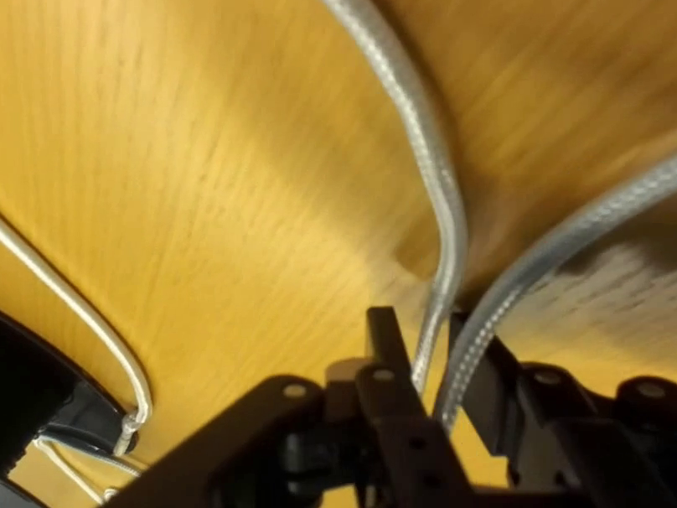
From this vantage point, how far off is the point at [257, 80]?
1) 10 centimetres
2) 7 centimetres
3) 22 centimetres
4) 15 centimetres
4
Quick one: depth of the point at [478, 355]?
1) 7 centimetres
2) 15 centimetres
2
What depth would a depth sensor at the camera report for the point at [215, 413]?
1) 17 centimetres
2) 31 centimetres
2
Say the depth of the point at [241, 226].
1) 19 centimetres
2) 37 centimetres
1
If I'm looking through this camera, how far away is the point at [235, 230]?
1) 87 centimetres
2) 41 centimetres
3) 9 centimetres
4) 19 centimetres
4
